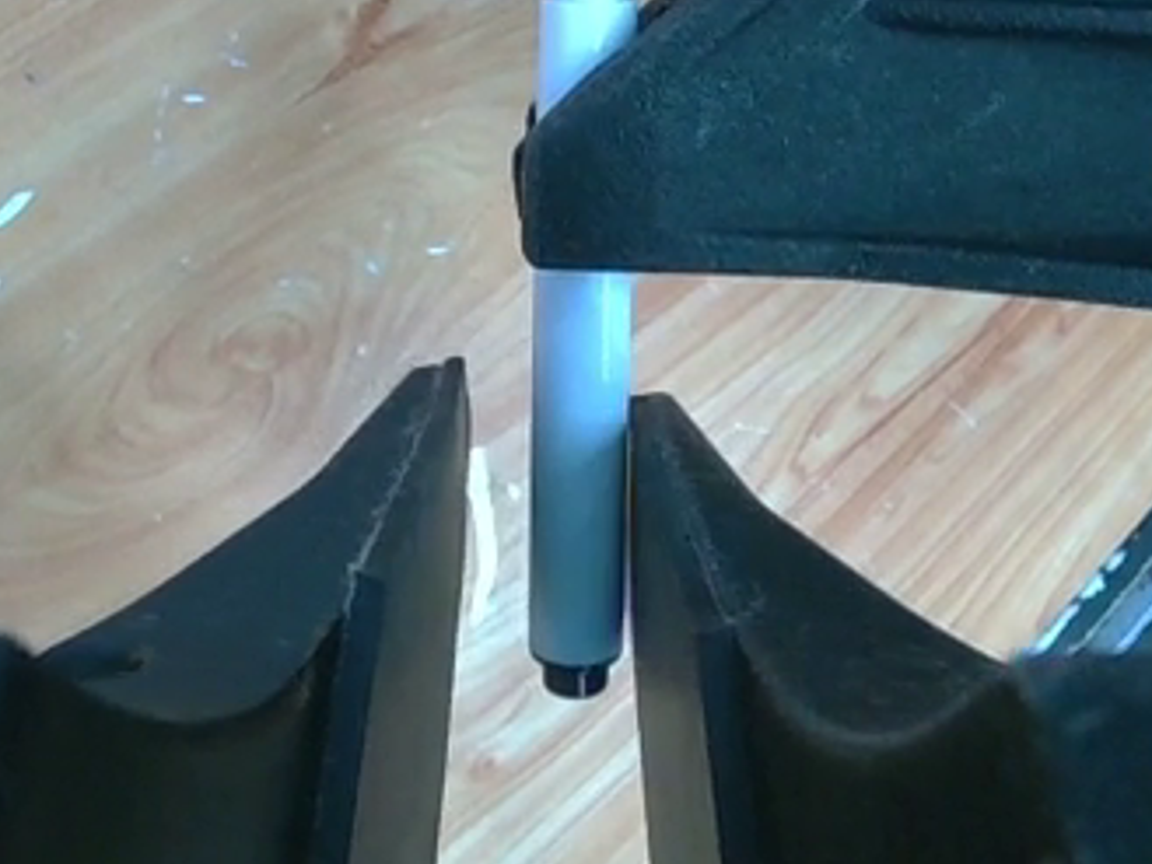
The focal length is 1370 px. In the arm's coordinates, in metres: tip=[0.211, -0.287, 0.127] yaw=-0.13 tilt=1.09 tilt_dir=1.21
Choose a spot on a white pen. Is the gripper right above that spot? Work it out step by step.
White pen: at (583, 313)
Going straight down, the gripper lands at: (540, 409)
Error right in the image ≈ -0.002 m
Error up in the image ≈ 0.010 m
Image right, in the arm's axes = (cos(yaw), sin(yaw)) = (cos(-0.13), sin(-0.13)) = (0.992, -0.130)
Image up, in the arm's axes = (-sin(yaw), cos(yaw)) = (0.130, 0.992)
Move = error right × image right + error up × image up = -0.002 × (0.992, -0.130) + 0.010 × (0.130, 0.992) = (-0.001, 0.010) m
Target = tip + move = (0.211, -0.287) + (-0.001, 0.010) = (0.210, -0.277) m
Length of the move = √((-0.001)² + 0.010²) = 0.010 m
Lined up (within 0.02 m)? 0.010 < 0.02, so yes
